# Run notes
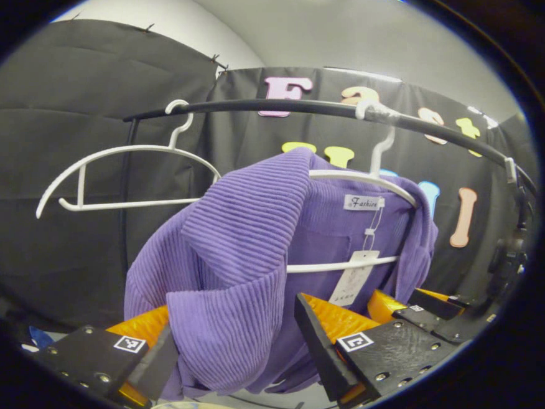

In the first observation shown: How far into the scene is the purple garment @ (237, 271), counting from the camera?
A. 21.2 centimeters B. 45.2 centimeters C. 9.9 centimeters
C. 9.9 centimeters
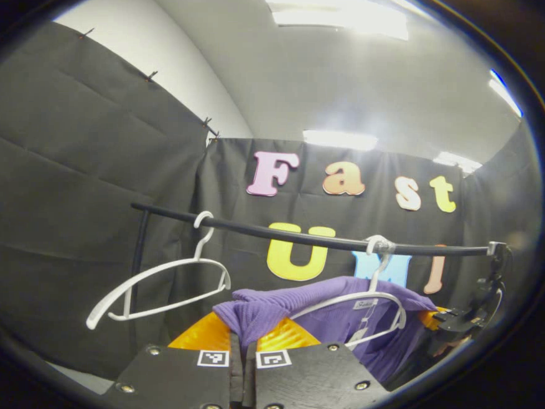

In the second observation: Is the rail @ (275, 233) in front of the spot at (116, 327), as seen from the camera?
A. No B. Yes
B. Yes
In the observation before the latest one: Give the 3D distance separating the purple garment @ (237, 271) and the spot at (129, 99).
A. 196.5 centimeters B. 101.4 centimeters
B. 101.4 centimeters
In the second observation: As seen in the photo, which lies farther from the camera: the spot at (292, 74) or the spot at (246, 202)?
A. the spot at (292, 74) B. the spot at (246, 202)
A. the spot at (292, 74)
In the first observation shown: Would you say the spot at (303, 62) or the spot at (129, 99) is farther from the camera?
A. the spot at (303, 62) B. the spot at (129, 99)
A. the spot at (303, 62)
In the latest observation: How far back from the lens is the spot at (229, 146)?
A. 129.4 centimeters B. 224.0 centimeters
A. 129.4 centimeters
